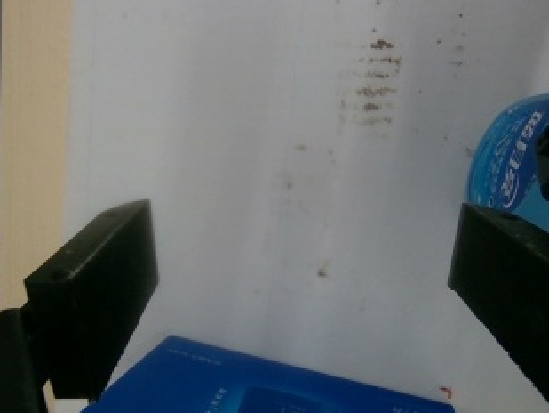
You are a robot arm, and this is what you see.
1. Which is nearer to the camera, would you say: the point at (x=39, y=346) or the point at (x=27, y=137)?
The point at (x=39, y=346) is closer to the camera.
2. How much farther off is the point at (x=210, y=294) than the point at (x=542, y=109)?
By about 13.9 centimeters.
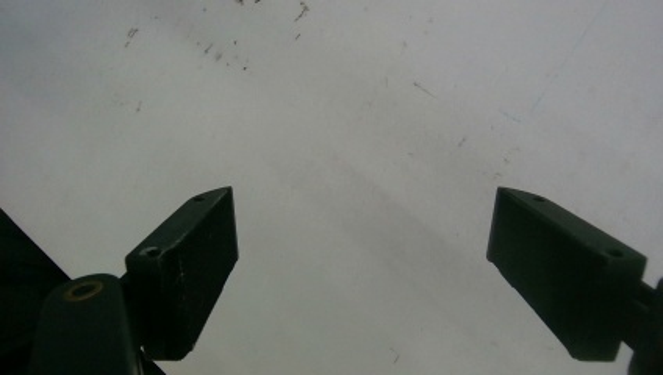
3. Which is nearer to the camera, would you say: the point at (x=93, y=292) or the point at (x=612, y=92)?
The point at (x=93, y=292) is closer to the camera.
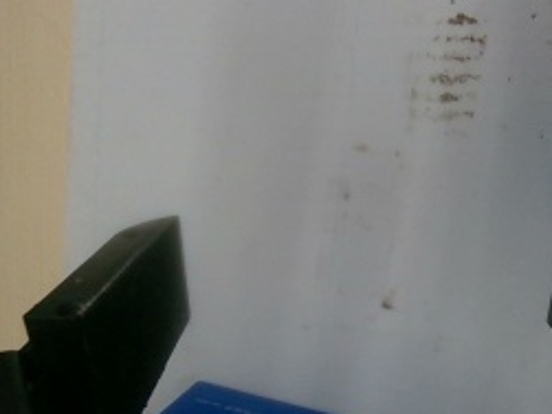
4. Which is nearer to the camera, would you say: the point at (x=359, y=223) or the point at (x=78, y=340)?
The point at (x=78, y=340) is closer to the camera.
